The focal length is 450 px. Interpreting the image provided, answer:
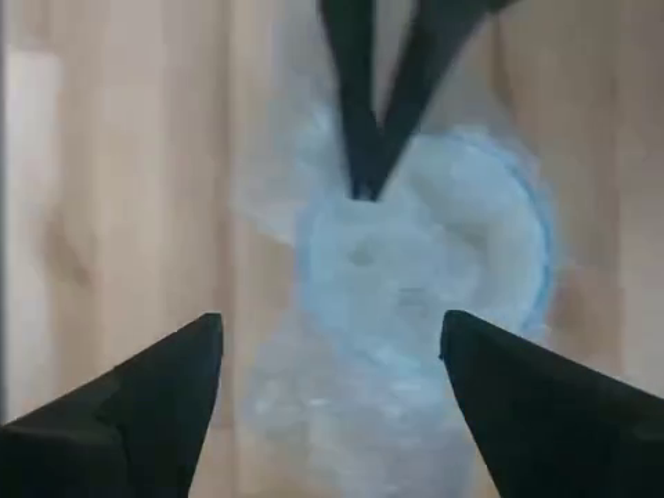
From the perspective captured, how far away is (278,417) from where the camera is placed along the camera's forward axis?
0.845ft

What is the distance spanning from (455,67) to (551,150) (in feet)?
0.239

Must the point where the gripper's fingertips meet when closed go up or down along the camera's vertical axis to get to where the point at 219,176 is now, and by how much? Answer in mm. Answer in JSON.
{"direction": "up", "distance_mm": 62}

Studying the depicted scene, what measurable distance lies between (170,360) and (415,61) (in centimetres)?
10.8

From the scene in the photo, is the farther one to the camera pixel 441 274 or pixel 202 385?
pixel 441 274

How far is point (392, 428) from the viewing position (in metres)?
0.261

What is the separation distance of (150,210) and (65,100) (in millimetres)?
84

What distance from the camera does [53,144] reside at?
252mm

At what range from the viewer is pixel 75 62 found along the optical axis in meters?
0.253

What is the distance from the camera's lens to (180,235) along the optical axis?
0.256 metres

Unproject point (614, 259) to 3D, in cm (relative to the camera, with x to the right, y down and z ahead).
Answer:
(16.0, 0.6, 27.0)

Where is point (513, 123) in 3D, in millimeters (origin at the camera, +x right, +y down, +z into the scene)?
(104, -72, 268)

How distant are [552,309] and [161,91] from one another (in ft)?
0.853

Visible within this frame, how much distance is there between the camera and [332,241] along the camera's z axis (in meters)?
0.261

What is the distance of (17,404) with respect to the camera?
0.247 m

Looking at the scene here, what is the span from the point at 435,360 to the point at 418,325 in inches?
0.87

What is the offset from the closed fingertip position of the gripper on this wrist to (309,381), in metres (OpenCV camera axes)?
(-0.014, 0.057, 0.149)

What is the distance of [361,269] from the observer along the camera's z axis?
0.262m

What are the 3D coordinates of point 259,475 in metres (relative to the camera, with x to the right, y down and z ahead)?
(-0.043, 0.132, 0.256)

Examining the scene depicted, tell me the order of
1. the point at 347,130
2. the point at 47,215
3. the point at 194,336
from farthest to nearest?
the point at 47,215 → the point at 347,130 → the point at 194,336

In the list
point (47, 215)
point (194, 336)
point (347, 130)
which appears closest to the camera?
point (194, 336)

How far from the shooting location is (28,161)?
0.251 m

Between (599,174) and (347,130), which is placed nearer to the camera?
(347,130)

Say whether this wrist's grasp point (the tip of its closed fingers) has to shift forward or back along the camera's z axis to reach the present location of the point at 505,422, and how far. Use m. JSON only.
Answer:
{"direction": "back", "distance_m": 0.026}

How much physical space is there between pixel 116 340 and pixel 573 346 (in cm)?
26.4

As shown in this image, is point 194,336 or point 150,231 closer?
point 194,336

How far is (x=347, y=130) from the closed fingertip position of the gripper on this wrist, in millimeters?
65
